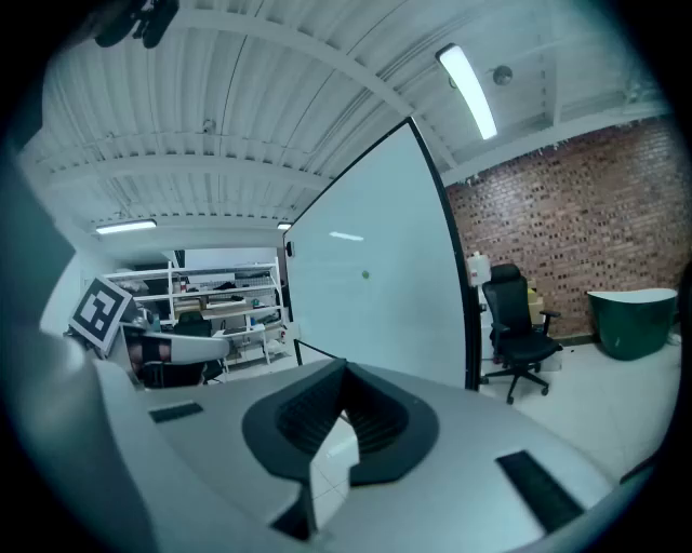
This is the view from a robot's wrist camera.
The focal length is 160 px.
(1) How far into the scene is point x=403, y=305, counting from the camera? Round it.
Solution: 49 cm
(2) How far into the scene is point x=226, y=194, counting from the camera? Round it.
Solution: 217 cm
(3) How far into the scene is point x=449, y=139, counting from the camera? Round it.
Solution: 173 cm
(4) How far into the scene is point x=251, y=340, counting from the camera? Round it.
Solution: 275 cm
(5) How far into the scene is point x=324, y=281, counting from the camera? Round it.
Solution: 83 cm
